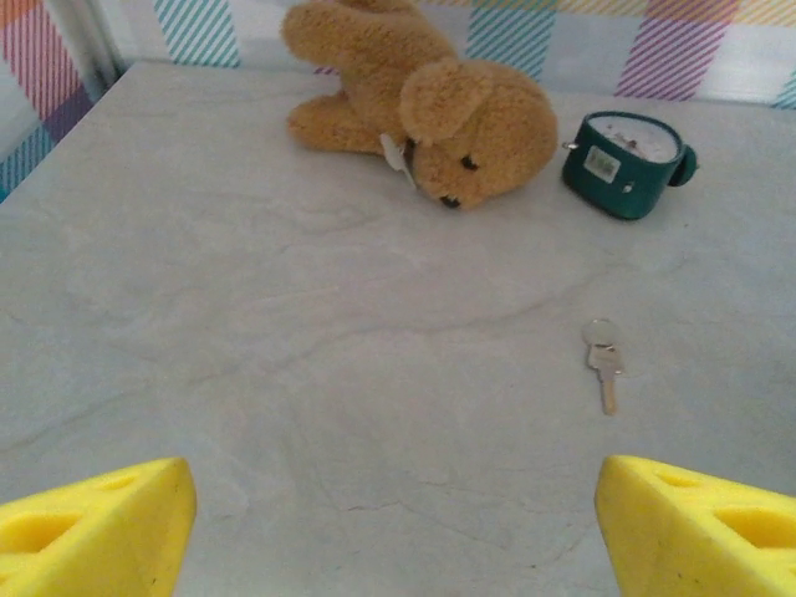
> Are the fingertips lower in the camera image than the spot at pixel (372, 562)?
No.
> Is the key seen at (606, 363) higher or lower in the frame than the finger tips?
Higher.
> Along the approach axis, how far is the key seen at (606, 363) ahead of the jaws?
20.4 cm.
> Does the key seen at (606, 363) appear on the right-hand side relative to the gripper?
Yes
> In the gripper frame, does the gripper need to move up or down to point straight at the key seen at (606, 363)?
Down.
